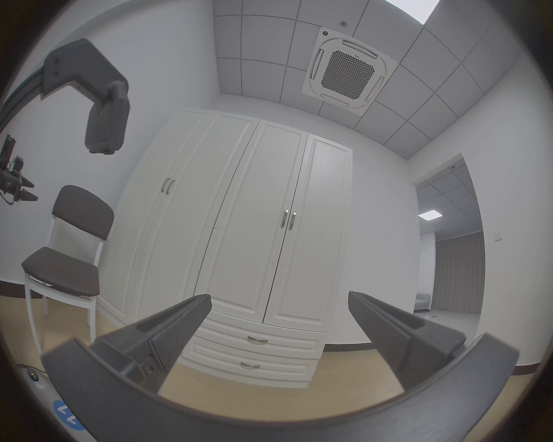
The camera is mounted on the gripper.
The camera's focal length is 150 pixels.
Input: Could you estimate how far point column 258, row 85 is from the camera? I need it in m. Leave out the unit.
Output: 1.68
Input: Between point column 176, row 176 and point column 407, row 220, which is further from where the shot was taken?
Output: point column 407, row 220
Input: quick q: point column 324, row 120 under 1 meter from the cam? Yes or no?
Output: no
